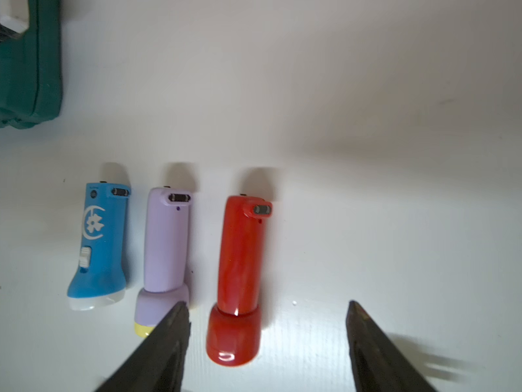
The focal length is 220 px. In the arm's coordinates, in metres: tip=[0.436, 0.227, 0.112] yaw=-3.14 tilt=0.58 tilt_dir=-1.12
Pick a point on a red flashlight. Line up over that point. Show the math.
Red flashlight: pixel (241, 258)
Spot straight below the gripper: (300, 260)
Offset right in the picture ≈ -0.044 m
Offset up in the picture ≈ 0.005 m
Picture right, in the arm's axes = (cos(yaw), sin(yaw)) = (cos(-3.14), sin(-3.14)) = (-1.000, -0.002)
Picture up, in the arm's axes = (-sin(yaw), cos(yaw)) = (0.002, -1.000)
Move = offset right × picture right + offset up × picture up = -0.044 × (-1.000, -0.002) + 0.005 × (0.002, -1.000) = (0.044, -0.005) m
Target = tip + move = (0.436, 0.227) + (0.044, -0.005) = (0.480, 0.222) m
Distance to move = √(0.044² + (-0.005)²) = 0.044 m
Already lined up (within 0.02 m)? 0.044 ≥ 0.02, so no
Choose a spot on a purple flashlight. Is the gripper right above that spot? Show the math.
Purple flashlight: pixel (165, 244)
Spot straight below the gripper: (300, 260)
Offset right in the picture ≈ -0.119 m
Offset up in the picture ≈ 0.011 m
Picture right, in the arm's axes = (cos(yaw), sin(yaw)) = (cos(-3.14), sin(-3.14)) = (-1.000, -0.002)
Picture up, in the arm's axes = (-sin(yaw), cos(yaw)) = (0.002, -1.000)
Move = offset right × picture right + offset up × picture up = -0.119 × (-1.000, -0.002) + 0.011 × (0.002, -1.000) = (0.119, -0.011) m
Target = tip + move = (0.436, 0.227) + (0.119, -0.011) = (0.555, 0.216) m
Distance to move = √(0.119² + (-0.011)²) = 0.120 m
Lined up (within 0.02 m)? 0.120 ≥ 0.02, so no
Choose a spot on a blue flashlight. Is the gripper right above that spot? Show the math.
Blue flashlight: pixel (98, 244)
Spot straight below the gripper: (300, 260)
Offset right in the picture ≈ -0.199 m
Offset up in the picture ≈ 0.007 m
Picture right, in the arm's axes = (cos(yaw), sin(yaw)) = (cos(-3.14), sin(-3.14)) = (-1.000, -0.002)
Picture up, in the arm's axes = (-sin(yaw), cos(yaw)) = (0.002, -1.000)
Move = offset right × picture right + offset up × picture up = -0.199 × (-1.000, -0.002) + 0.007 × (0.002, -1.000) = (0.199, -0.007) m
Target = tip + move = (0.436, 0.227) + (0.199, -0.007) = (0.635, 0.220) m
Distance to move = √(0.199² + (-0.007)²) = 0.199 m
Lined up (within 0.02 m)? 0.199 ≥ 0.02, so no
